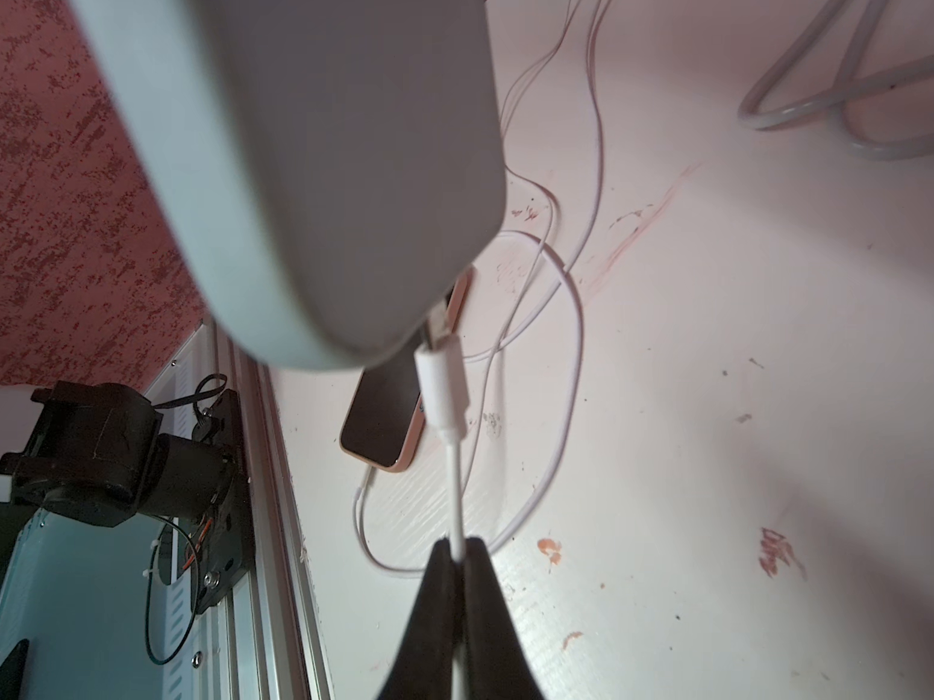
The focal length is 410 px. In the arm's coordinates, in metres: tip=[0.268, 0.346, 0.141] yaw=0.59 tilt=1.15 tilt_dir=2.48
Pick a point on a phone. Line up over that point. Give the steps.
Phone: pixel (382, 427)
Spot straight below the gripper: (614, 591)
Error right in the image ≈ -0.139 m
Error up in the image ≈ 0.097 m
Image right, in the arm's axes = (cos(yaw), sin(yaw)) = (cos(0.59), sin(0.59)) = (0.831, 0.556)
Image up, in the arm's axes = (-sin(yaw), cos(yaw)) = (-0.556, 0.831)
Move = error right × image right + error up × image up = -0.139 × (0.831, 0.556) + 0.097 × (-0.556, 0.831) = (-0.169, 0.003) m
Goal = tip + move = (0.268, 0.346) + (-0.169, 0.003) = (0.099, 0.349) m
Distance to move = √((-0.169)² + 0.003²) = 0.169 m
Lined up to begin with (within 0.02 m)? 0.169 ≥ 0.02, so no
